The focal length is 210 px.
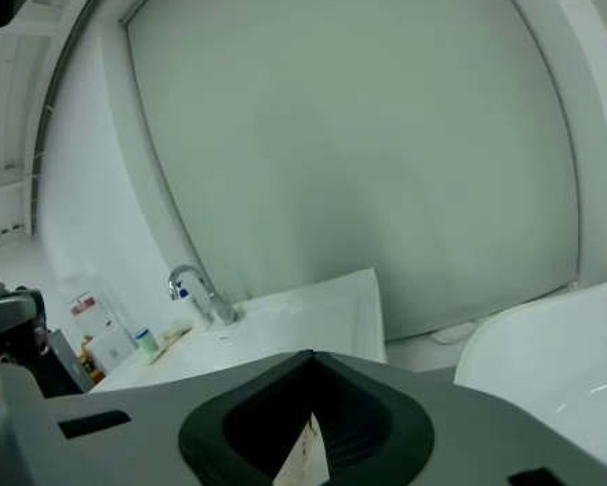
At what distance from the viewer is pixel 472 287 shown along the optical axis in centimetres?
57.5

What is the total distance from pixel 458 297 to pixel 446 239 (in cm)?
22.3

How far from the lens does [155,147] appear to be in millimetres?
794

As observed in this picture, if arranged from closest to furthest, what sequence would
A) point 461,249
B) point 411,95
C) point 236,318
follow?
point 411,95 → point 461,249 → point 236,318

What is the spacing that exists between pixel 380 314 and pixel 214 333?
551mm

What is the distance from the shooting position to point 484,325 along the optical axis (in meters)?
0.37

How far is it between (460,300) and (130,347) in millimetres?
1886

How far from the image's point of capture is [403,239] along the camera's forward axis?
0.61 m

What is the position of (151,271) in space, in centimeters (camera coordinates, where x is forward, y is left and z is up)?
(82.0, 68.4, -12.4)

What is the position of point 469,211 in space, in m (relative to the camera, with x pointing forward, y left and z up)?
(0.517, -0.496, 0.095)

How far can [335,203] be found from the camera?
64.1 centimetres

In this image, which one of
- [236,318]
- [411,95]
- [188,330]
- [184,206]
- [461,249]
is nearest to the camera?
[411,95]

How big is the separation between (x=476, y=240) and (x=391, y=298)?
0.34 meters

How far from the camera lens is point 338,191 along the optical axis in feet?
2.06

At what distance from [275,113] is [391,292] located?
707 mm

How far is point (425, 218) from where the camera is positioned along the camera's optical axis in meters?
0.57

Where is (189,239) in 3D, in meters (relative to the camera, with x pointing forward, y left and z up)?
(0.890, 0.519, 0.016)

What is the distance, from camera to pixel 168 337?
2.428ft

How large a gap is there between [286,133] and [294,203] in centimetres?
22.9

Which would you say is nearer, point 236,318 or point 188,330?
point 236,318

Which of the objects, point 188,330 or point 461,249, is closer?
point 461,249

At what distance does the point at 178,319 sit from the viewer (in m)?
0.83

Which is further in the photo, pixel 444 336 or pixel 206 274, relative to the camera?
pixel 206 274
